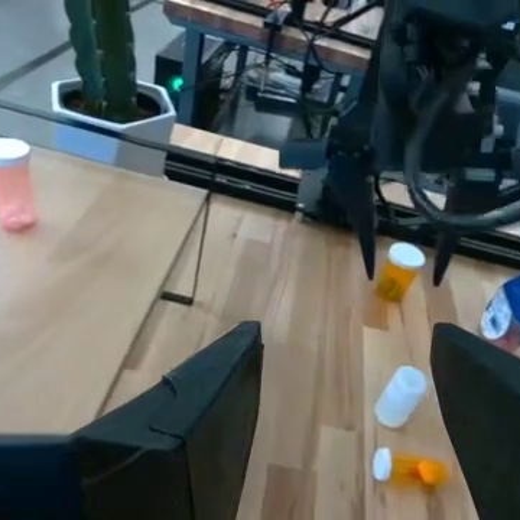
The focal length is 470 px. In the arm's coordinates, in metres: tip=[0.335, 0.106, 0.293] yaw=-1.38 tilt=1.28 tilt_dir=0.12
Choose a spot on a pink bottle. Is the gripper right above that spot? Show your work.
Pink bottle: pixel (7, 152)
Spot straight below the gripper: below the image
Offset right in the image ≈ -0.197 m
Offset up in the image ≈ 0.211 m
Image right, in the arm's axes = (cos(yaw), sin(yaw)) = (cos(-1.38), sin(-1.38)) = (0.190, -0.982)
Image up, in the arm's axes = (-sin(yaw), cos(yaw)) = (0.982, 0.190)
Move = offset right × image right + offset up × image up = -0.197 × (0.190, -0.982) + 0.211 × (0.982, 0.190) = (0.170, 0.234) m
Target = tip + move = (0.335, 0.106) + (0.170, 0.234) = (0.505, 0.340) m
Length of the move = √(0.170² + 0.234²) = 0.289 m
Lined up (within 0.02 m)? 0.289 ≥ 0.02, so no
